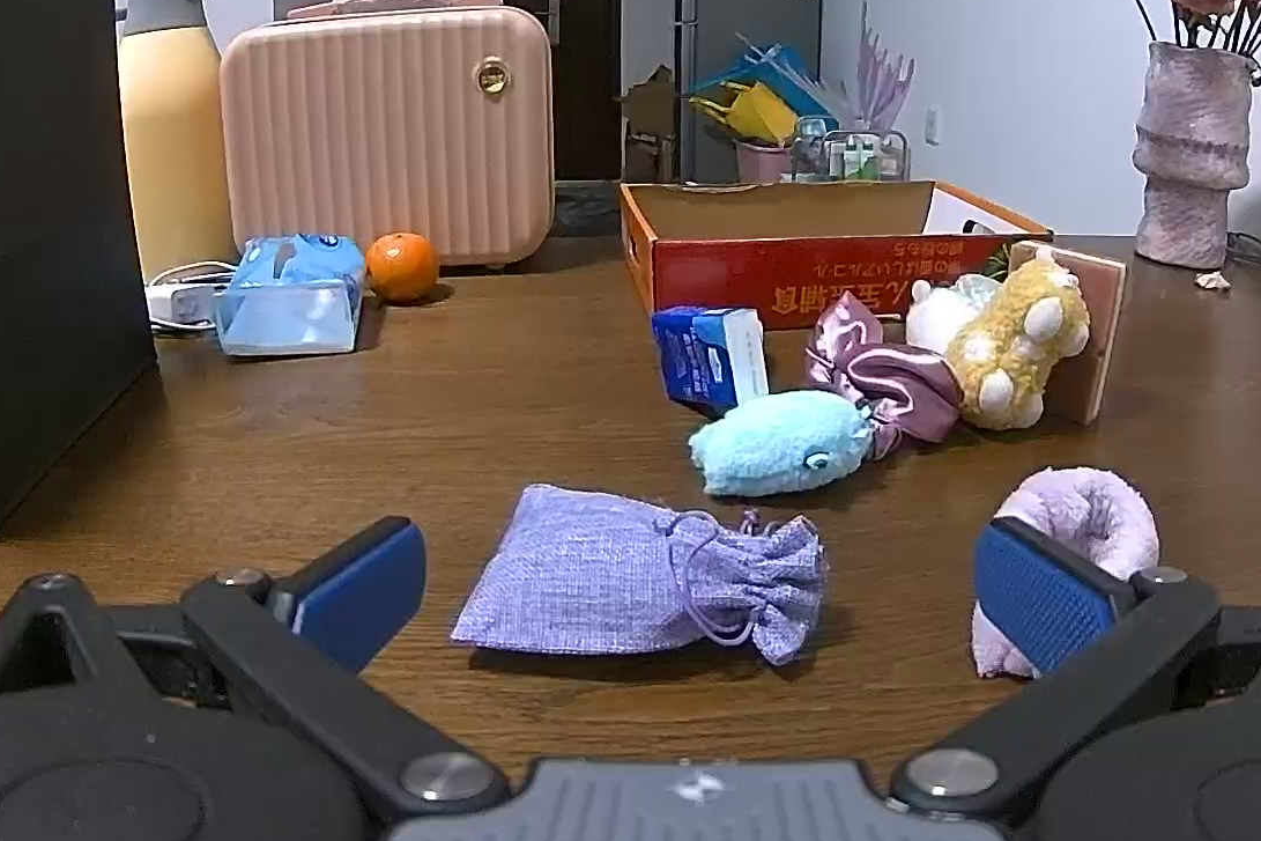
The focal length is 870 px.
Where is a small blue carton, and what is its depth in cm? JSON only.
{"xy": [709, 356], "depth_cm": 48.0}
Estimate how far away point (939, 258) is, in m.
0.650
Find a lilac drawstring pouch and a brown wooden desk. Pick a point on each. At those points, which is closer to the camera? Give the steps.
Lilac drawstring pouch: pixel (645, 588), depth ≈ 29.6 cm
Brown wooden desk: pixel (477, 397), depth ≈ 52.7 cm
Depths: 29.6 < 52.7
Answer: lilac drawstring pouch
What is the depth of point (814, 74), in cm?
333.3
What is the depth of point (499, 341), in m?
0.613
